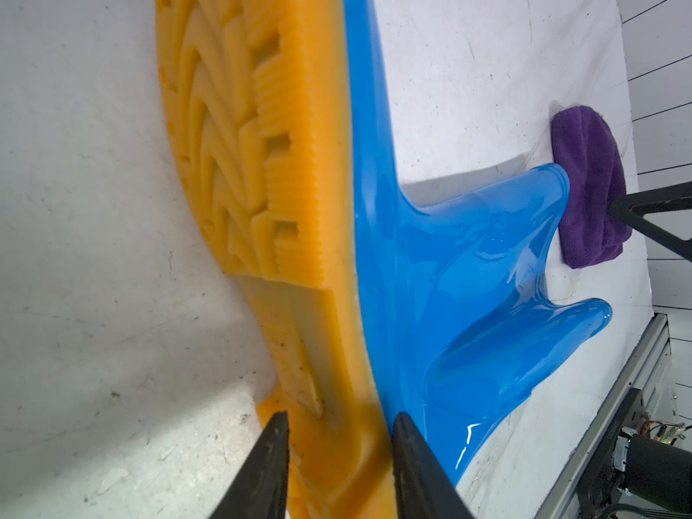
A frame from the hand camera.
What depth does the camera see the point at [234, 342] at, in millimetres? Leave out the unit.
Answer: 124
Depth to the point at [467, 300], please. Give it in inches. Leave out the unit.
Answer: 8.1
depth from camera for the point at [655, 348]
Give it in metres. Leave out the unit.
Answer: 0.482
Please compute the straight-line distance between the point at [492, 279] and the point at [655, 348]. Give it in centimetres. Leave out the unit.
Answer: 46.6
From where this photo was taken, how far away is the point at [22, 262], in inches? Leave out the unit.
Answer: 3.4
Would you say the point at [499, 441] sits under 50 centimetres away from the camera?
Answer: yes
